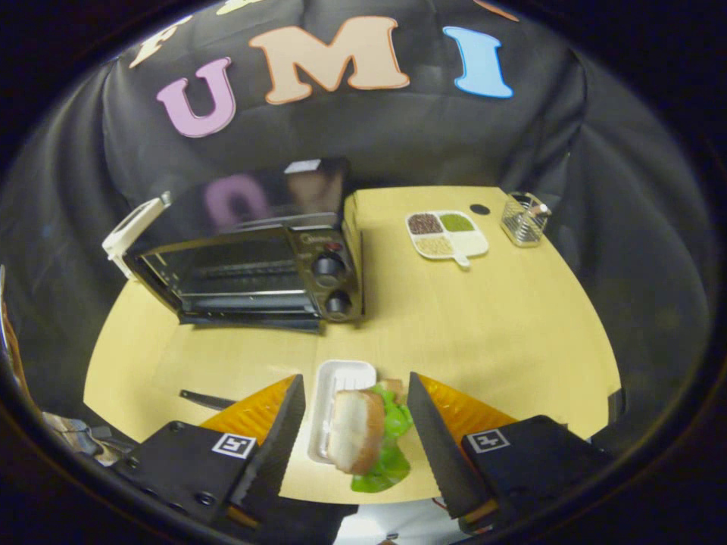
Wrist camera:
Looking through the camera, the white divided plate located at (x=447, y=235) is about 48 centimetres away.
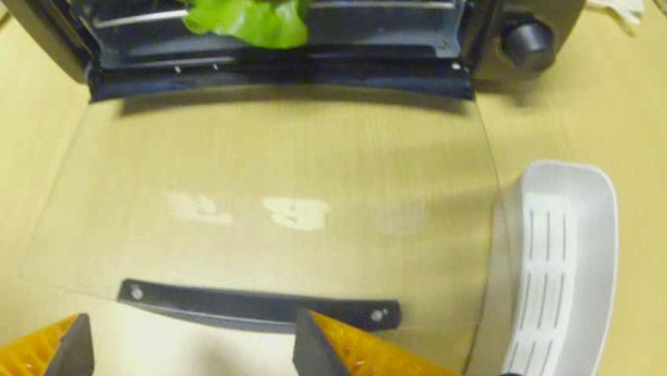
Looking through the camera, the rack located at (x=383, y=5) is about 21 centimetres away.
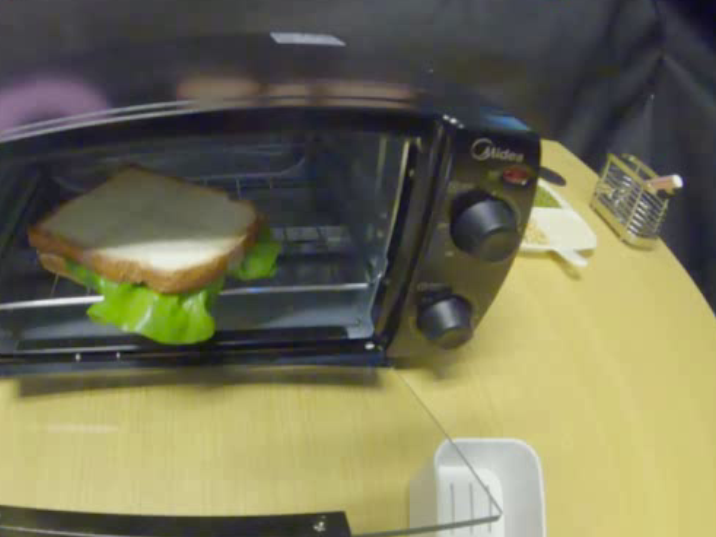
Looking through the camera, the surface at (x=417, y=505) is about 24 centimetres away.
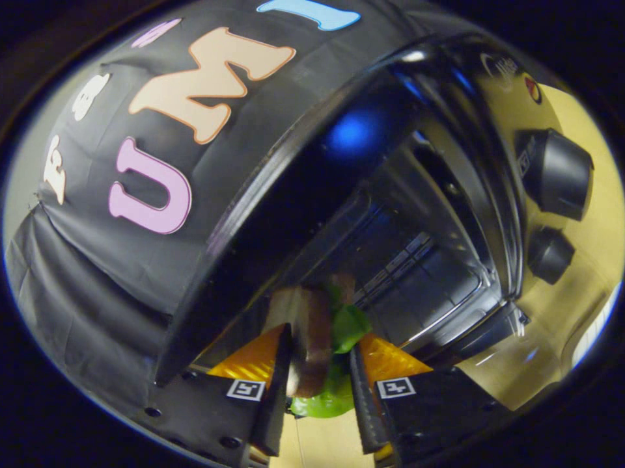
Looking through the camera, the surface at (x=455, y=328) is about 11 centimetres away.
